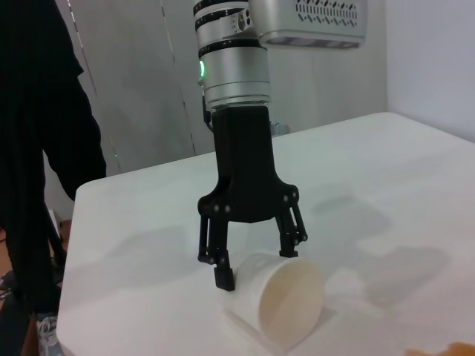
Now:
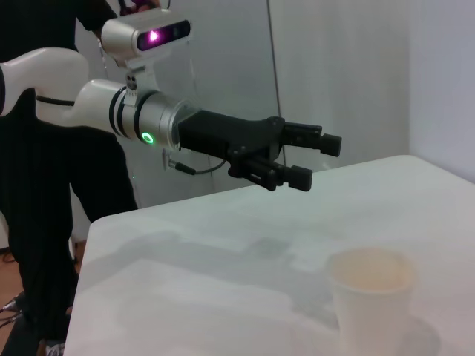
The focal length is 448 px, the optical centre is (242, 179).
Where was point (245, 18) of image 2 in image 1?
out of view
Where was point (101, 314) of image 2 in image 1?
[94, 267]
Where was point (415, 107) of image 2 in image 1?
[393, 64]
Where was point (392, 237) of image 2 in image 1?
[372, 185]
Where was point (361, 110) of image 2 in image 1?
[341, 75]
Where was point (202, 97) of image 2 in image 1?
[181, 70]
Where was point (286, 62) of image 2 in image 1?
hidden
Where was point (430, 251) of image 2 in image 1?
[409, 196]
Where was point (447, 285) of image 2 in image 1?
[425, 223]
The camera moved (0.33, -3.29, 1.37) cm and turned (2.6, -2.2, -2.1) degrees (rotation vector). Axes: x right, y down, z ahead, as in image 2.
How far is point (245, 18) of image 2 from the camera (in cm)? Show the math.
Same point in image 1: out of view, so can't triangulate
Estimated depth ≈ 188.0 cm
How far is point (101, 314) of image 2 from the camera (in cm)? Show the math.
Same point in image 1: (94, 267)
Lens distortion: small
Without the rotation = (94, 267) rotated by (-2.6, 2.2, 2.1) degrees = (108, 282)
Shift in y = 282 − 314 = -32 px
Pixels from centre = 282 − 179 = 103 px
Depth = (focal length × move down − pixels from centre × move ahead) / shift = (448 × (-3.29) − 103 × 1.37) / (-32) = (-1473.92 − 141.11) / (-32) = -1615.03 / (-32) = 50.5 cm
